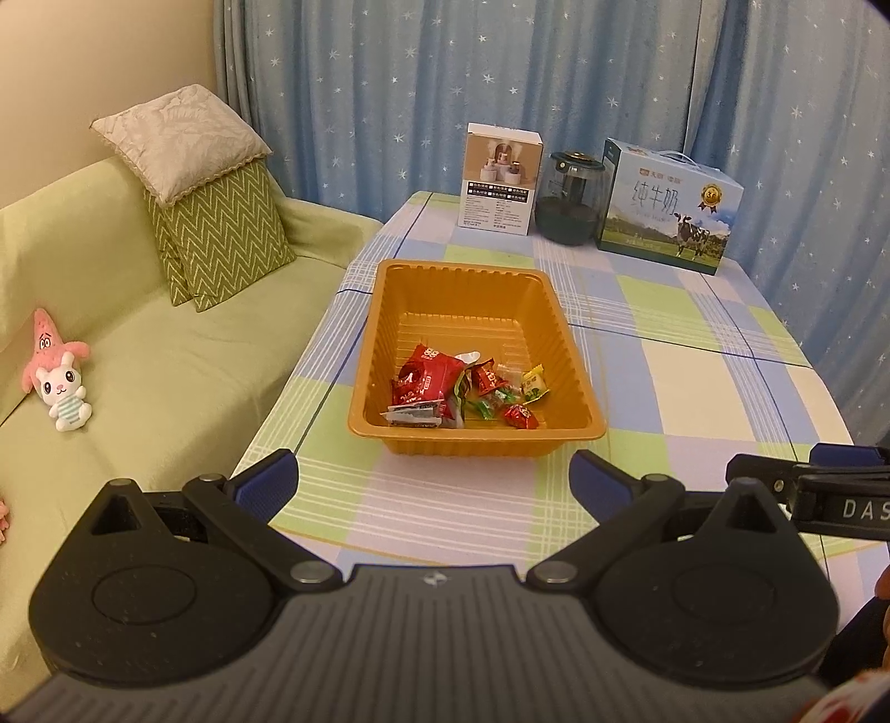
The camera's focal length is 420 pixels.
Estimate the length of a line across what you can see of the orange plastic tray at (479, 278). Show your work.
Real size: about 21.3 cm
Edge pixels: (359, 354), (583, 365)
Apparent size = sqrt((583 - 359)^2 + (365 - 354)^2) = 224 px
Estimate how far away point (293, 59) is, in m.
1.066
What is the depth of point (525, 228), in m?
0.735
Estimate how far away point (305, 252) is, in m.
1.288
